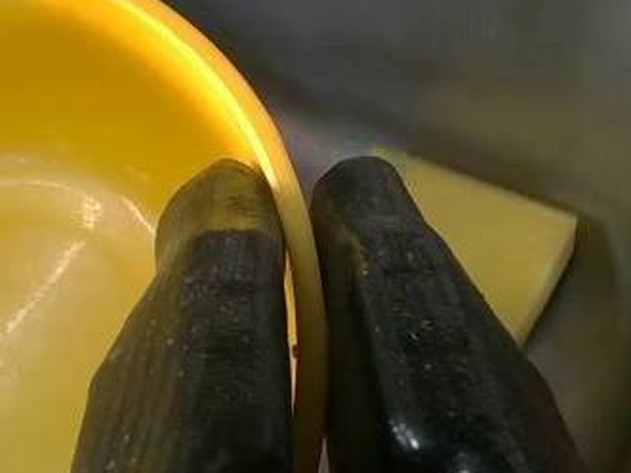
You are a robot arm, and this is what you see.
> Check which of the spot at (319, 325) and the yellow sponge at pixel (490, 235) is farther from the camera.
yellow sponge at pixel (490, 235)
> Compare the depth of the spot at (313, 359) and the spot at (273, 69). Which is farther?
spot at (273, 69)
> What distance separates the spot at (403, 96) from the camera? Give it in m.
0.337
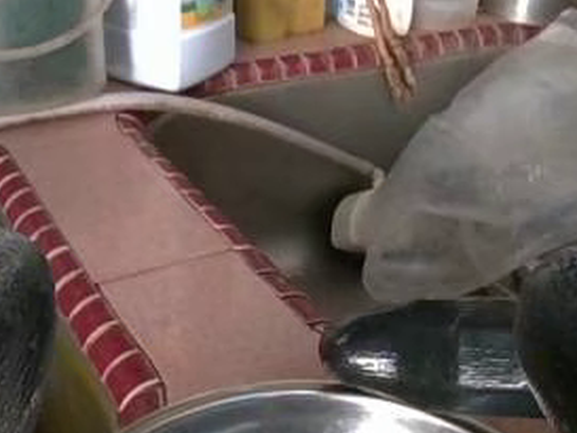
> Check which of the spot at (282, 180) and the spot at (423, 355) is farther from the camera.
spot at (282, 180)
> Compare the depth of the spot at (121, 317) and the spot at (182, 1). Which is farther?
spot at (182, 1)
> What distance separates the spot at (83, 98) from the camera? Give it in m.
0.484
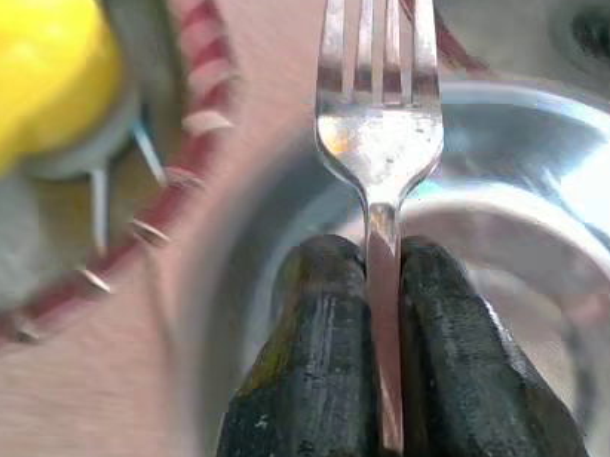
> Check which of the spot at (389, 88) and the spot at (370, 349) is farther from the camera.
spot at (389, 88)
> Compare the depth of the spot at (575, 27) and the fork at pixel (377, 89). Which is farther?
spot at (575, 27)
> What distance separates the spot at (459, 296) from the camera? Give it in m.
0.076
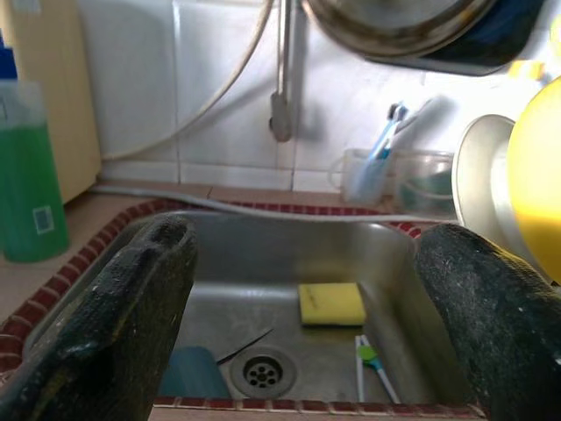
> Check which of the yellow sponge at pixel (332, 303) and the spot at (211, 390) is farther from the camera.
yellow sponge at pixel (332, 303)
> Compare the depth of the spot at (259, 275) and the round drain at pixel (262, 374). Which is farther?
spot at (259, 275)
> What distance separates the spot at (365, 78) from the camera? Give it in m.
0.544
